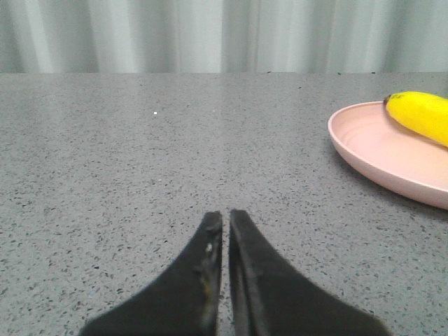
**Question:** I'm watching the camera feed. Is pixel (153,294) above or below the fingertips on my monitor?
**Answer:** Below

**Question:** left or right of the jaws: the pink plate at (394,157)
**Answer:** Right

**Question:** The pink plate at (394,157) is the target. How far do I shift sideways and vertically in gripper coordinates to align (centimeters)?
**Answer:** Right by 16.1 centimeters; down by 4.4 centimeters

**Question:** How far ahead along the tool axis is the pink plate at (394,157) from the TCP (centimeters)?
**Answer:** 20.2 centimeters

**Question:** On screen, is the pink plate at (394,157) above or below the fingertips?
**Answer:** Above

